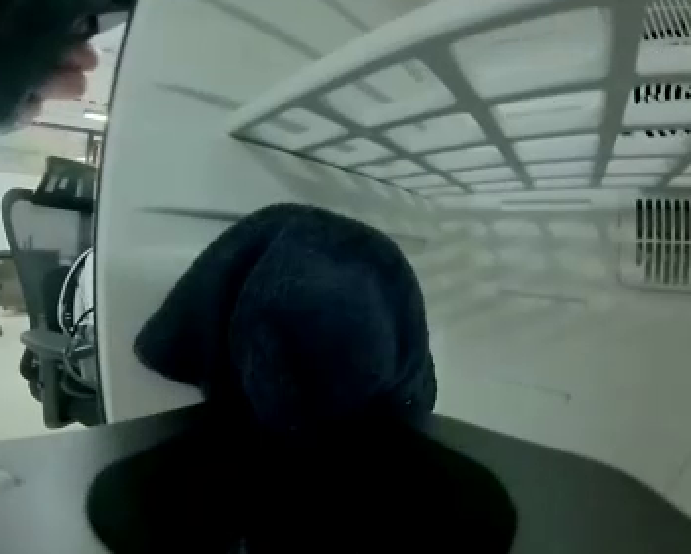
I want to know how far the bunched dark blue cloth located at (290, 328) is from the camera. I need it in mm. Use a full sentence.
The bunched dark blue cloth located at (290, 328) is at a depth of 74mm.
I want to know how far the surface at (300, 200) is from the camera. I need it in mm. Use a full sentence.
The surface at (300, 200) is at a depth of 114mm.
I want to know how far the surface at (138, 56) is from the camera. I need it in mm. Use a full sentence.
The surface at (138, 56) is at a depth of 62mm.
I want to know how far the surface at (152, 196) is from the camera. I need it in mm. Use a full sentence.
The surface at (152, 196) is at a depth of 72mm.
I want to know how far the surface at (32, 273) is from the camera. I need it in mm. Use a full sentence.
The surface at (32, 273) is at a depth of 595mm.
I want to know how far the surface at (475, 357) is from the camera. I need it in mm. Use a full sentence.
The surface at (475, 357) is at a depth of 204mm.
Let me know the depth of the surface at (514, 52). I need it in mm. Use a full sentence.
Measured from the camera, the surface at (514, 52) is 166mm away.
